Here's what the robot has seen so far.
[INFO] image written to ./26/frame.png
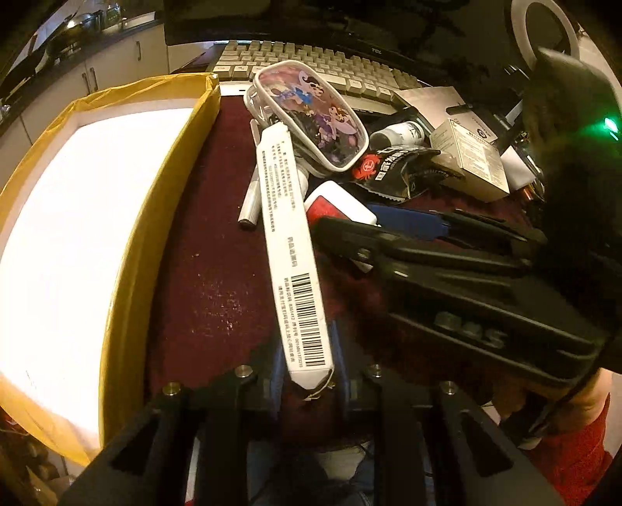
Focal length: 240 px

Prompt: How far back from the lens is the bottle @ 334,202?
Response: Approx. 5.2in

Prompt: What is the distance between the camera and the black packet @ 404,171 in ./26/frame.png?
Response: Approx. 6.4in

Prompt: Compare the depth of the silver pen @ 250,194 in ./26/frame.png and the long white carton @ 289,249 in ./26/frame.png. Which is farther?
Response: The silver pen

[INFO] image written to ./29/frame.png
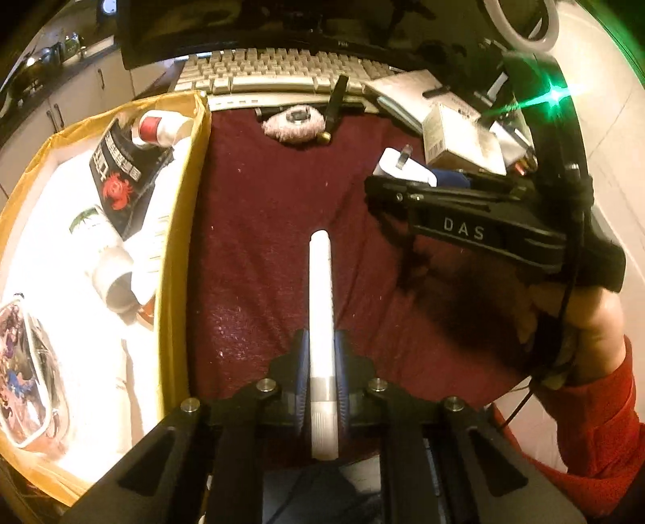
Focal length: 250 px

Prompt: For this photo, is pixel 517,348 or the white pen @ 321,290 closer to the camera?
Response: The white pen @ 321,290

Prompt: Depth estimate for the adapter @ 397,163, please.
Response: Approx. 6.6in

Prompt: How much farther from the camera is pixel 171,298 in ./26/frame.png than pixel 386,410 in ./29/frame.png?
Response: 2.0in

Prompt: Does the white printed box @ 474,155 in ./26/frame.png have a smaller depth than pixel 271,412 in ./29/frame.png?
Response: No

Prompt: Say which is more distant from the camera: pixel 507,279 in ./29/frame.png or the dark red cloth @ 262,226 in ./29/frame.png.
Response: Pixel 507,279 in ./29/frame.png

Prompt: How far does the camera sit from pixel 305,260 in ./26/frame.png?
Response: Approx. 4.0in

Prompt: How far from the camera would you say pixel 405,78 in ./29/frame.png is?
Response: Approx. 11.4in

